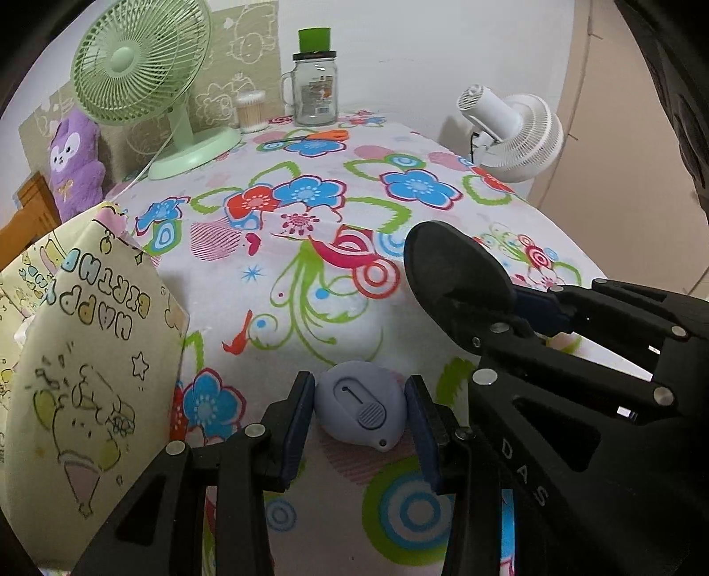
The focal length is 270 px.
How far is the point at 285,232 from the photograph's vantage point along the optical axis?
20.3 cm

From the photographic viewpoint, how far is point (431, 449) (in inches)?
2.81

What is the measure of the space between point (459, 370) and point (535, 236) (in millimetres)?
170

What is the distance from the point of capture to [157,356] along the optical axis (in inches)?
4.27

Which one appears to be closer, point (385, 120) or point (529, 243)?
point (529, 243)

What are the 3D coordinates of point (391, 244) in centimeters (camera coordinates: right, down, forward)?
(2.5, -4.7, 19.3)

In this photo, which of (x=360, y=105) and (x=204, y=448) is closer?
(x=204, y=448)

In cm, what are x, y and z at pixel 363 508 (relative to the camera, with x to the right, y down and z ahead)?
(0.3, 8.9, 9.8)

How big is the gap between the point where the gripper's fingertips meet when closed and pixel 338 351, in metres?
0.021

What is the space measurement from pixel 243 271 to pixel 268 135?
32.2cm

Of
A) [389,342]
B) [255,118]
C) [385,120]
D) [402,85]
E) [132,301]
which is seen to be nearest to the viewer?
[132,301]

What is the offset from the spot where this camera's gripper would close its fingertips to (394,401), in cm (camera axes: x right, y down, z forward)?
(1.6, 0.4, -2.0)

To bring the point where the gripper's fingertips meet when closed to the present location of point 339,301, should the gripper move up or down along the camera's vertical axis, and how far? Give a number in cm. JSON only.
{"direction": "up", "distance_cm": 4.0}

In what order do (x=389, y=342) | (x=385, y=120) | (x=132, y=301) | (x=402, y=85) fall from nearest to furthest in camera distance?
(x=132, y=301), (x=389, y=342), (x=385, y=120), (x=402, y=85)

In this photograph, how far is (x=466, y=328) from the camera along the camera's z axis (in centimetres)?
10.0

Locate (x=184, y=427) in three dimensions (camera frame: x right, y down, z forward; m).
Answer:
(-0.092, 0.063, 0.114)

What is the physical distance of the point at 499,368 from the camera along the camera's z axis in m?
0.073

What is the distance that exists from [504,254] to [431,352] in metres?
0.115

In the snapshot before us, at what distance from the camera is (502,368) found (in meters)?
0.073

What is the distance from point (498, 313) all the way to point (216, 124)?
58.3cm

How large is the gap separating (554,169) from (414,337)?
1.194 meters

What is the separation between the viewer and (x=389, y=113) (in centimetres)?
54.5

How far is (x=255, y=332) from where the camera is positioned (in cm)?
15.0

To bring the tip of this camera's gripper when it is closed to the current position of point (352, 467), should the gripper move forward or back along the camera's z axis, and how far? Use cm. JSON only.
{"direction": "back", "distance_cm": 2.1}

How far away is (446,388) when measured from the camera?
0.132m

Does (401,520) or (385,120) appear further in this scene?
(385,120)

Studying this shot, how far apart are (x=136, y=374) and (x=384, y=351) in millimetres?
126
